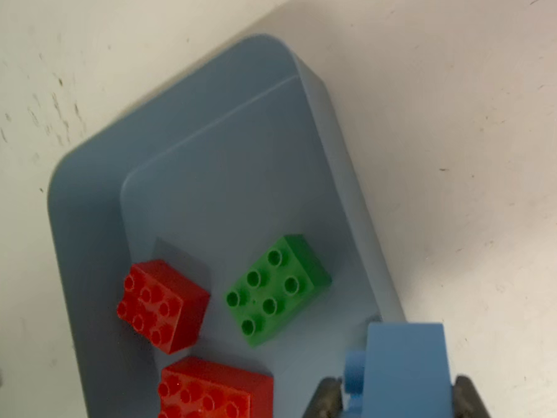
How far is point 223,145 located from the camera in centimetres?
27.9

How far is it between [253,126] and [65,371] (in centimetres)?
22.0

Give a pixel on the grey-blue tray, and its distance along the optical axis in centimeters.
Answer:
(86,215), 31.6 centimeters

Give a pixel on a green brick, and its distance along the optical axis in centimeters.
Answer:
(276,289), 23.2 centimeters

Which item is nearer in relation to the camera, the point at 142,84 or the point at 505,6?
the point at 505,6

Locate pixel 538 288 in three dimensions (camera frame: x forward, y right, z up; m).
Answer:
(0.174, 0.119, -0.036)

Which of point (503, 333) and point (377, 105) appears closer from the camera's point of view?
point (503, 333)

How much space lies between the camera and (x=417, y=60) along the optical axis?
204 mm

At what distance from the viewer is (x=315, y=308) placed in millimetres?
244

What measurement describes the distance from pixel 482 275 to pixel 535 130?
7.1 cm

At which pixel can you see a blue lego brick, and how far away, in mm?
(403, 413), 79 mm

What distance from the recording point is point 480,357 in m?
0.19

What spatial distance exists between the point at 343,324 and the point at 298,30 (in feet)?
0.53

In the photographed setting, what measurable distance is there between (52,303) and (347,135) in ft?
0.85

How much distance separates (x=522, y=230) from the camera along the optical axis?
0.18 meters

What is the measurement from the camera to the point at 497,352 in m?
0.19

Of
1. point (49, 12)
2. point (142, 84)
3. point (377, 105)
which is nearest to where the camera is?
point (377, 105)

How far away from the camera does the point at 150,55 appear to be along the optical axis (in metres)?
0.32

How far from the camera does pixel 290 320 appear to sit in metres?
0.24

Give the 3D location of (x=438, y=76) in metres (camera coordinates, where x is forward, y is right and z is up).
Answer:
(0.198, 0.081, 0.064)
